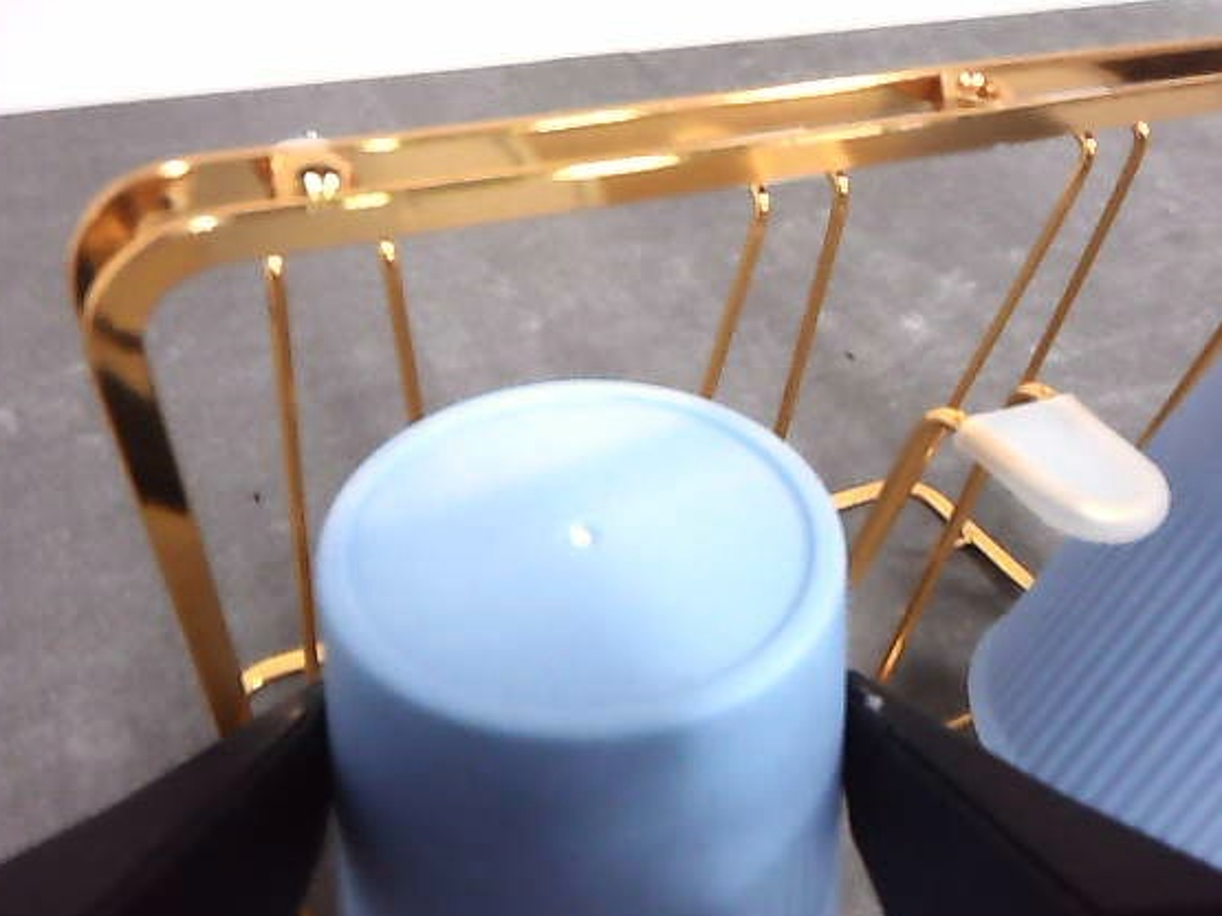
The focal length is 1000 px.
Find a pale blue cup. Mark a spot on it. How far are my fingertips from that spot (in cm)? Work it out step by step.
Where the fingertips would meet: pixel (586, 712), depth ≈ 13.3 cm
Pale blue cup: pixel (582, 575), depth ≈ 9.6 cm
Ahead = object depth - fingertip depth = 9.6 - 13.3 = -3.7 cm
Right of the fingertips ≈ 0.0 cm
Down from the fingertips ≈ -2.1 cm
Distance = sqrt(ahead^2 + right^2 + down^2) = sqrt((-3.7)^2 + 0.0^2 + (-2.1)^2) = 4.3 cm
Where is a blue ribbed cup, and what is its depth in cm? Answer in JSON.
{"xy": [1126, 679], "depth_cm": 18.6}
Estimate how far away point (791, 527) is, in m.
0.100
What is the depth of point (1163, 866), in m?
0.084
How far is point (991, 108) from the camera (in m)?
0.136
